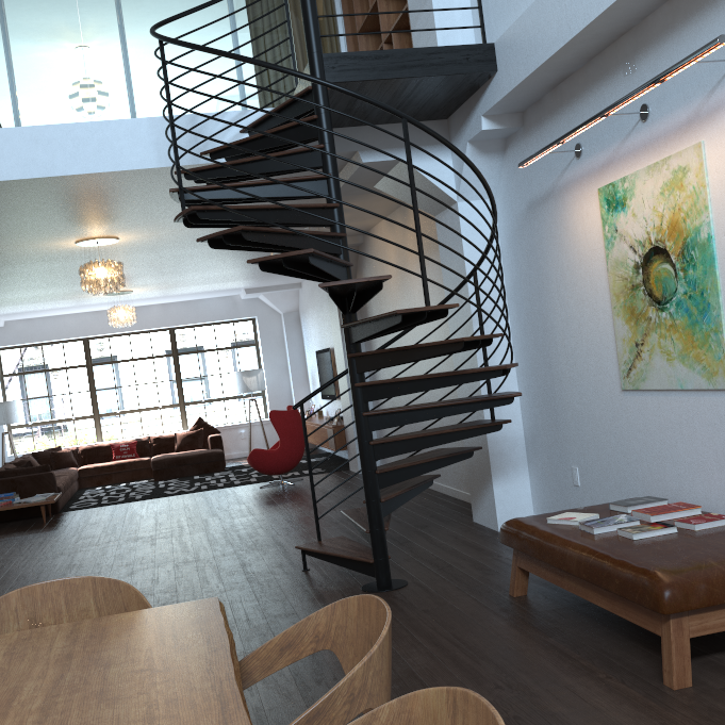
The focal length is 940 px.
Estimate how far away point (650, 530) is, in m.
4.408
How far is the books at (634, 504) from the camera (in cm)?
509.5
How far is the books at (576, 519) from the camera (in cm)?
497.6
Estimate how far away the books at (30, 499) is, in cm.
1165.6
